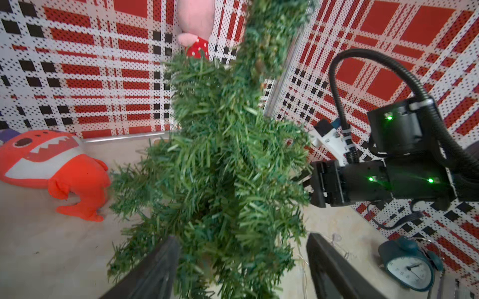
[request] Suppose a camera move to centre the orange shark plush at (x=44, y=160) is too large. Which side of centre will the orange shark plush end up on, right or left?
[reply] right
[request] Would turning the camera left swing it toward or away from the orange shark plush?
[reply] toward
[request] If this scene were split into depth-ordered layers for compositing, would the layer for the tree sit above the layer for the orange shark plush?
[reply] yes
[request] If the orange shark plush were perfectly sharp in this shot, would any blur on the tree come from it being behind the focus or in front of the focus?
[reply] in front of the focus
